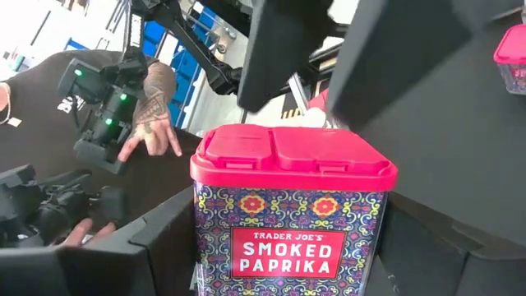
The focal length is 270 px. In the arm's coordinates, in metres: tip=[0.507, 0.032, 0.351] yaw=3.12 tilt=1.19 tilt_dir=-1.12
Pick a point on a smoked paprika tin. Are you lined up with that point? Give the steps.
Smoked paprika tin: at (292, 218)
Going straight down, the gripper lands at: (290, 194)
Offset right in the image ≈ 0.014 m
Offset up in the image ≈ -0.018 m
Image right, in the arm's axes = (cos(yaw), sin(yaw)) = (cos(3.12), sin(3.12)) = (-1.000, 0.022)
Image up, in the arm's axes = (-sin(yaw), cos(yaw)) = (-0.022, -1.000)
Move = offset right * image right + offset up * image up = 0.014 * (-1.000, 0.022) + (-0.018) * (-0.022, -1.000) = (-0.014, 0.018) m
Goal = tip + move = (0.507, 0.032) + (-0.014, 0.018) = (0.493, 0.050) m
Length of the move = sqrt((-0.014)^2 + 0.018^2) = 0.023 m
Lined up (within 0.02 m)? 0.023 >= 0.02, so no
